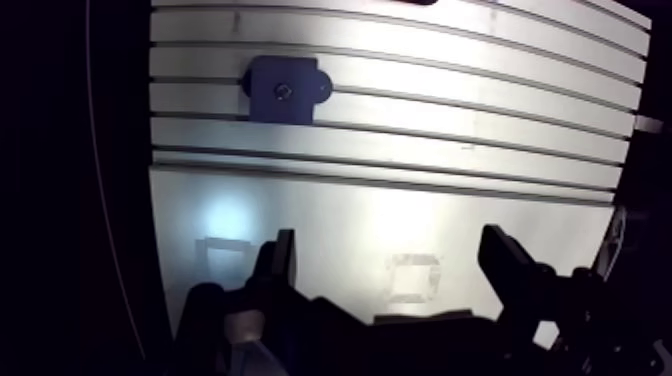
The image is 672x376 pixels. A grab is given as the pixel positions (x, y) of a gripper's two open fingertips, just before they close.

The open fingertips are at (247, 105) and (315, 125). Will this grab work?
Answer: Yes

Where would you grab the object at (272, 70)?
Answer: [[248, 90], [318, 107]]

